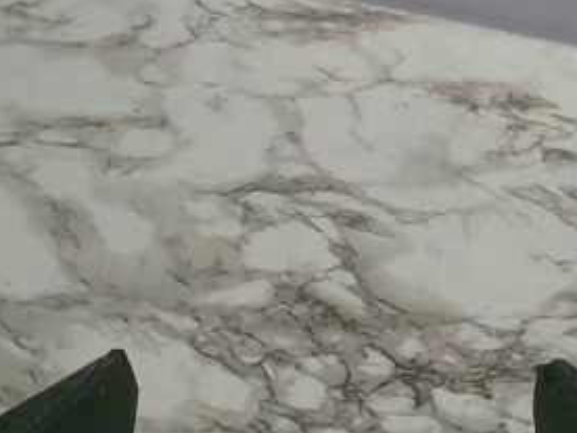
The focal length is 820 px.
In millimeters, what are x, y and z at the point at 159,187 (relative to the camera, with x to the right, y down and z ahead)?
(-81, -18, 537)

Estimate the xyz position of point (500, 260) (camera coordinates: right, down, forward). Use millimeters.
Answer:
(136, 28, 515)

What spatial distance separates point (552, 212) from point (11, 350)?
1.144 feet

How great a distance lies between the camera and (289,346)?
0.469 metres

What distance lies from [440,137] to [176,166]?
184mm

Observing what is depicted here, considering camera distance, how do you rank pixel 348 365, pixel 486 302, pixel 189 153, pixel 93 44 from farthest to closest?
1. pixel 93 44
2. pixel 189 153
3. pixel 486 302
4. pixel 348 365

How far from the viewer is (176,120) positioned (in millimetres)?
574

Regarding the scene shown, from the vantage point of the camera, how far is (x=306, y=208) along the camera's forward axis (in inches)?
20.97

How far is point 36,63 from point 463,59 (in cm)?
31.3

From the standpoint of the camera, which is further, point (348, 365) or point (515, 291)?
point (515, 291)

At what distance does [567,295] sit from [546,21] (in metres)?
0.257

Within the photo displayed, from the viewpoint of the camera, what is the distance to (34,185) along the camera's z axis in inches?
20.95

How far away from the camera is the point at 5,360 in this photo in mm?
454

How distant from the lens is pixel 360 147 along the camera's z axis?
22.41 inches

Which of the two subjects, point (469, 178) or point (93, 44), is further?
point (93, 44)

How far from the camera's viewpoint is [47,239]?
1.659ft

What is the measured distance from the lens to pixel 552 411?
128 millimetres

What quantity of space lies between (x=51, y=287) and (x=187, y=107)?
6.51 inches

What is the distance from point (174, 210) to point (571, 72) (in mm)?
332

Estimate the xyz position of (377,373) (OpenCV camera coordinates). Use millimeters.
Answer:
(51, 89, 460)

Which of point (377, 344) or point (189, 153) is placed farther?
point (189, 153)

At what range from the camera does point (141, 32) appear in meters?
0.629

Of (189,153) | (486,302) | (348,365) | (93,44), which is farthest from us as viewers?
(93,44)
